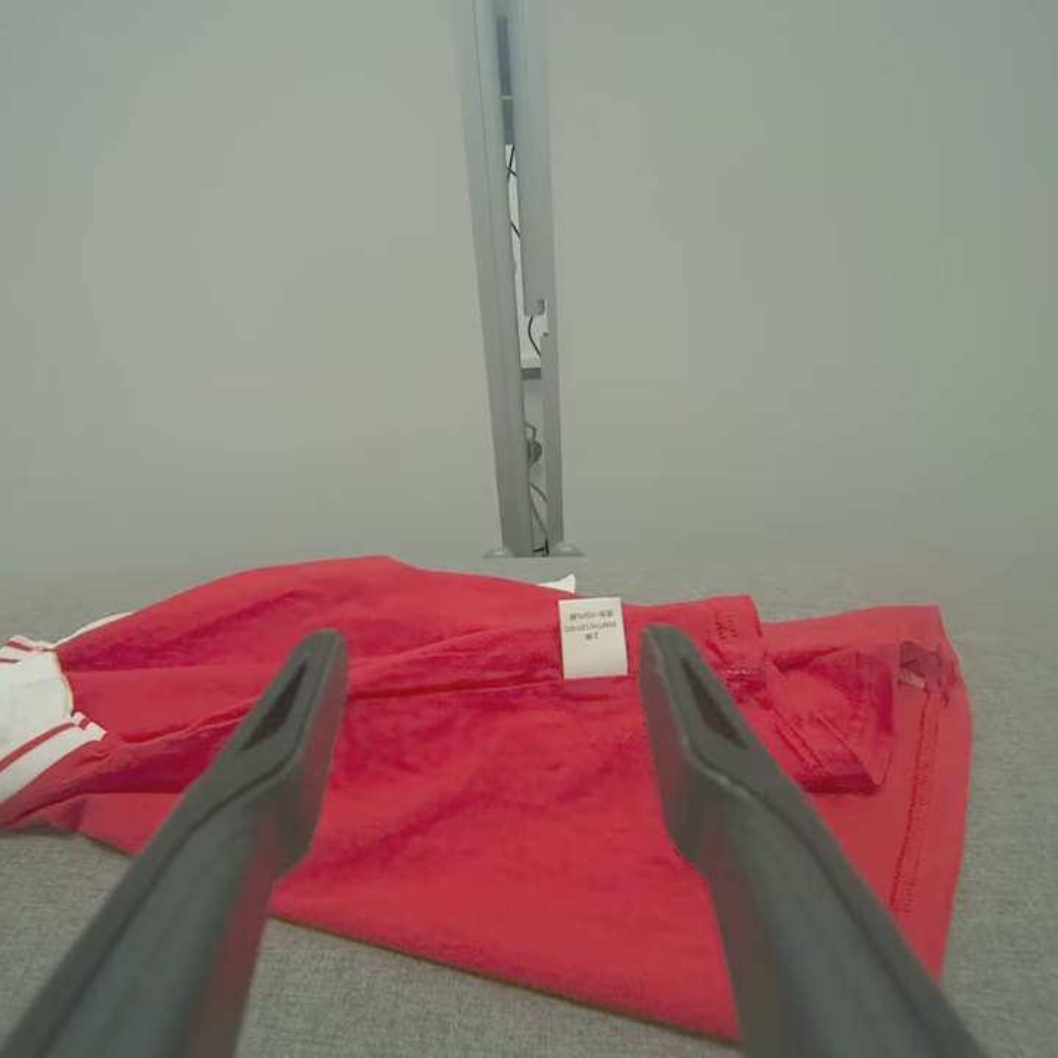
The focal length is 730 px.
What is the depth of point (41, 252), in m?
0.76
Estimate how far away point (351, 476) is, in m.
0.82
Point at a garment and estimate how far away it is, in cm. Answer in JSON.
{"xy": [491, 864], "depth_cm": 23.9}
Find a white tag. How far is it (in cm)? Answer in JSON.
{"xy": [589, 614], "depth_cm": 28.1}
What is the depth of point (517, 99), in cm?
63.8
